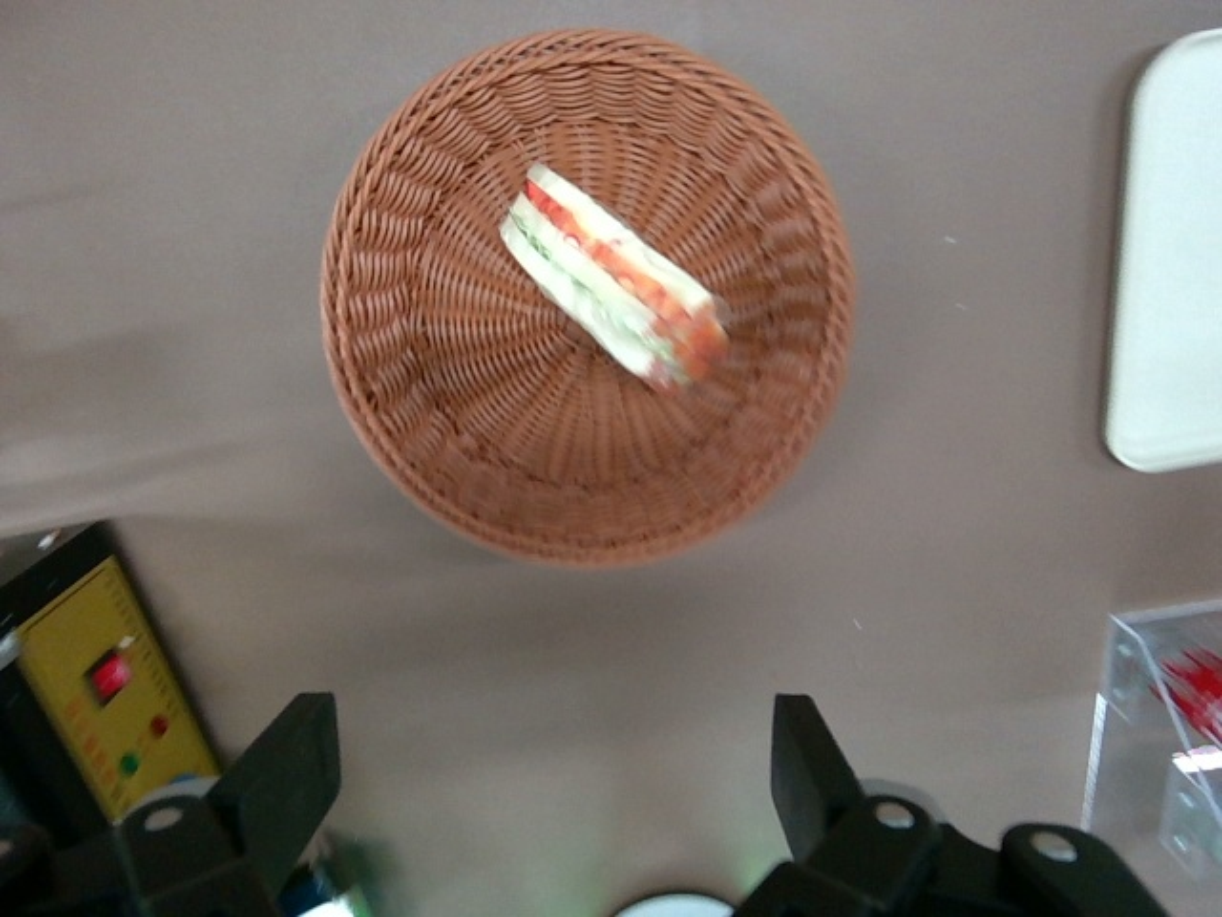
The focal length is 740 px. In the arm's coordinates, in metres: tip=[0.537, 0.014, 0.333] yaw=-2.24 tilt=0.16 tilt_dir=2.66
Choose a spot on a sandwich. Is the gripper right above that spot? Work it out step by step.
Sandwich: pixel (617, 279)
Where the gripper would land: (577, 390)
Gap right in the picture ≈ 0.022 m
Gap up in the picture ≈ 0.074 m
Picture right, in the arm's axes = (cos(yaw), sin(yaw)) = (cos(-2.24), sin(-2.24)) = (-0.620, -0.784)
Picture up, in the arm's axes = (-sin(yaw), cos(yaw)) = (0.784, -0.620)
Move = gap right * picture right + gap up * picture up = 0.022 * (-0.620, -0.784) + 0.074 * (0.784, -0.620) = (0.044, -0.063) m
Goal = tip + move = (0.537, 0.014) + (0.044, -0.063) = (0.581, -0.049) m
Length of the move = sqrt(0.044^2 + (-0.063)^2) = 0.077 m
Lined up (within 0.02 m)? 0.077 >= 0.02, so no
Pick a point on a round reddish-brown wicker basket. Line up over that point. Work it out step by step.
Round reddish-brown wicker basket: pixel (411, 308)
Where the gripper would land: (577, 390)
Gap right in the picture ≈ -0.098 m
Gap up in the picture ≈ 0.051 m
Picture right, in the arm's axes = (cos(yaw), sin(yaw)) = (cos(-2.24), sin(-2.24)) = (-0.620, -0.784)
Picture up, in the arm's axes = (-sin(yaw), cos(yaw)) = (0.784, -0.620)
Move = gap right * picture right + gap up * picture up = -0.098 * (-0.620, -0.784) + 0.051 * (0.784, -0.620) = (0.101, 0.045) m
Goal = tip + move = (0.537, 0.014) + (0.101, 0.045) = (0.638, 0.059) m
Length of the move = sqrt(0.101^2 + 0.045^2) = 0.111 m
Already lined up (within 0.02 m)? 0.111 >= 0.02, so no
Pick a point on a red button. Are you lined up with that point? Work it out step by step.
Red button: pixel (105, 681)
Where the gripper would land: (577, 390)
Gap right in the picture ≈ -0.296 m
Gap up in the picture ≈ -0.167 m
Picture right, in the arm's axes = (cos(yaw), sin(yaw)) = (cos(-2.24), sin(-2.24)) = (-0.620, -0.784)
Picture up, in the arm's axes = (-sin(yaw), cos(yaw)) = (0.784, -0.620)
Move = gap right * picture right + gap up * picture up = -0.296 * (-0.620, -0.784) + (-0.167) * (0.784, -0.620) = (0.053, 0.336) m
Goal = tip + move = (0.537, 0.014) + (0.053, 0.336) = (0.590, 0.350) m
Length of the move = sqrt(0.053^2 + 0.336^2) = 0.340 m
Lined up (within 0.02 m)? 0.340 >= 0.02, so no
